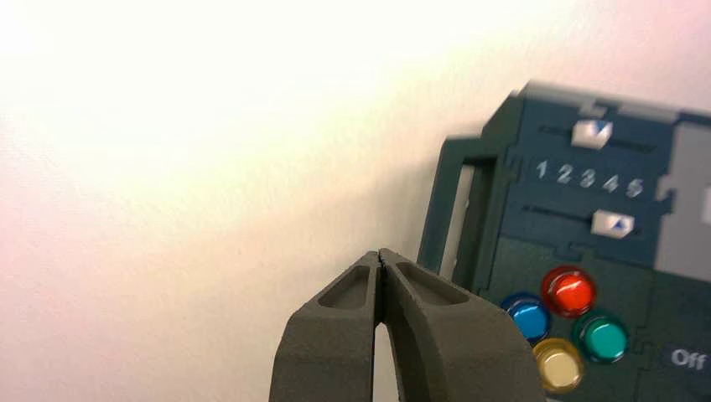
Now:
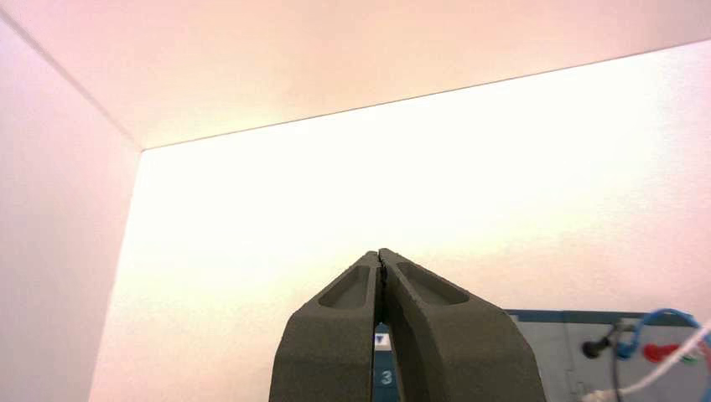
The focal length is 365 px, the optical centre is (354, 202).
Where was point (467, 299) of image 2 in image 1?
on the gripper
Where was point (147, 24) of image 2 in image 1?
out of view
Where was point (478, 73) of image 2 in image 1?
out of view
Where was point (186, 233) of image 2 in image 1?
[51, 112]
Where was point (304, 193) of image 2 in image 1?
[203, 40]
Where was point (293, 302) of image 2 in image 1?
[210, 186]
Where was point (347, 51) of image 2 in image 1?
out of view
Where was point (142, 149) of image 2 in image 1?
out of view
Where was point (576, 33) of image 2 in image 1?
out of view
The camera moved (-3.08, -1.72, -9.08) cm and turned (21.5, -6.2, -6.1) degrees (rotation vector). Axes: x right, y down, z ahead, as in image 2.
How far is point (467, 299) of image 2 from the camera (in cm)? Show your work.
In image 1: it moves with the camera, so can't triangulate
Depth ≈ 9.1 cm
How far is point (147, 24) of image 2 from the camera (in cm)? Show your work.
In image 1: out of view, so can't triangulate
Depth ≈ 41.8 cm
